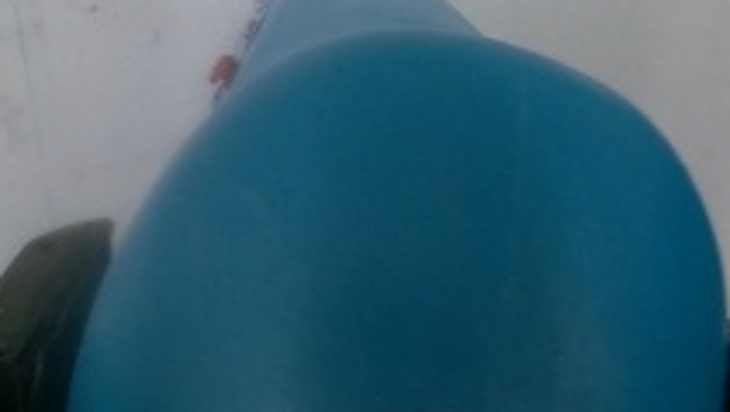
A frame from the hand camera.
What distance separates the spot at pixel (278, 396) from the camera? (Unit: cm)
5.9 centimetres

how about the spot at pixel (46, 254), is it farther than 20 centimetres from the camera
no

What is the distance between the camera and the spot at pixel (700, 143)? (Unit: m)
0.237 metres

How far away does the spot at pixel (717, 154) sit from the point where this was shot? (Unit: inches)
9.4 inches

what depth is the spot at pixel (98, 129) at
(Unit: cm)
21.7 centimetres

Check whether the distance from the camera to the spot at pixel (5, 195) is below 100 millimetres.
no

